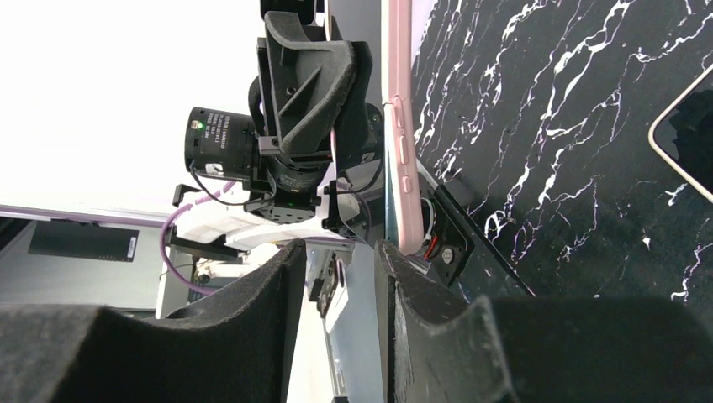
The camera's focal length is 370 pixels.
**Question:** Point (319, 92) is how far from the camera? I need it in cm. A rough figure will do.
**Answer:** around 19 cm

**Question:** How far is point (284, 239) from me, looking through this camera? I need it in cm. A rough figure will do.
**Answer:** around 55 cm

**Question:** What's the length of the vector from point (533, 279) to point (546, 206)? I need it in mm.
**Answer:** around 67 mm

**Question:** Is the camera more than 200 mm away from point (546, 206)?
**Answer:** yes

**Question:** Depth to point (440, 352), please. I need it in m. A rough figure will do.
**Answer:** around 0.05 m

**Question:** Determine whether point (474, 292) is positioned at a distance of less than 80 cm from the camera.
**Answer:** yes

